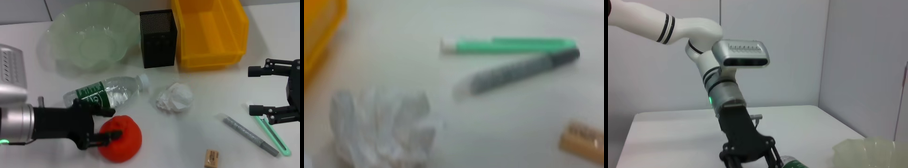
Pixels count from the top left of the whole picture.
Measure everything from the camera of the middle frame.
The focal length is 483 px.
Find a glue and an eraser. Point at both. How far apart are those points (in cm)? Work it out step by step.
Glue: at (520, 70), depth: about 41.1 cm
Eraser: at (586, 142), depth: about 33.4 cm
Gap in the image plane: about 5.3 cm
Depth gap = 41.1 - 33.4 = 7.7 cm
Straight-line distance = sqrt(gap in the image plane^2 + depth gap^2) = sqrt(5.3^2 + 7.7^2) = 9.3 cm
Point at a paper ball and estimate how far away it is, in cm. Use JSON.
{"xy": [382, 135], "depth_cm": 29.7}
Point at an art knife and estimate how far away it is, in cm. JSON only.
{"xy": [508, 45], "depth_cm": 45.0}
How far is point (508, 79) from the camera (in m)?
0.406
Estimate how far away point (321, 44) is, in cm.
39.2
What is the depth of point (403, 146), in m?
0.297
